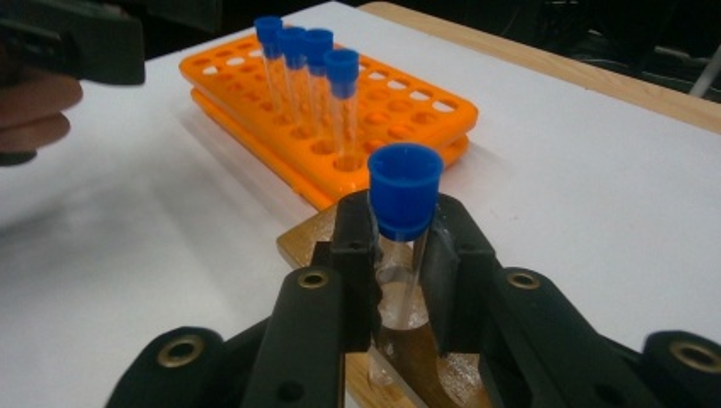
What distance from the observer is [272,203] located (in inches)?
10.45

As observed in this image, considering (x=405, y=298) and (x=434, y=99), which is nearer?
(x=405, y=298)

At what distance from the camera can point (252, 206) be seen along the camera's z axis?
264 mm

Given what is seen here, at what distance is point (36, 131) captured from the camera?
18.9cm

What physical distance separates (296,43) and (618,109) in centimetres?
29.8

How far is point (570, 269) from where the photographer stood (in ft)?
0.71

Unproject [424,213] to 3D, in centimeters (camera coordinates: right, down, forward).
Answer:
(1.3, 0.2, 7.2)

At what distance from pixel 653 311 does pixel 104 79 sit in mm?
272

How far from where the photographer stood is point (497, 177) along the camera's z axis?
274 millimetres

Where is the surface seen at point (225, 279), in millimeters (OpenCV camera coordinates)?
(-81, 46, 222)

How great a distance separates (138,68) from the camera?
0.411ft

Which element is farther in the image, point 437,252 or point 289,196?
point 289,196

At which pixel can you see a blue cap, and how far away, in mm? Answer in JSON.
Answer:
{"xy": [405, 182], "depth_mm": 66}

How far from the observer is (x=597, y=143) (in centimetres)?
29.6

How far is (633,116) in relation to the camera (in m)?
0.32

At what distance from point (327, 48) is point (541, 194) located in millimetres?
178

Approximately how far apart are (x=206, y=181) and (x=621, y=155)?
32.3cm

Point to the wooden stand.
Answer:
(310, 237)

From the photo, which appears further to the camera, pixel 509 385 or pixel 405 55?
pixel 405 55
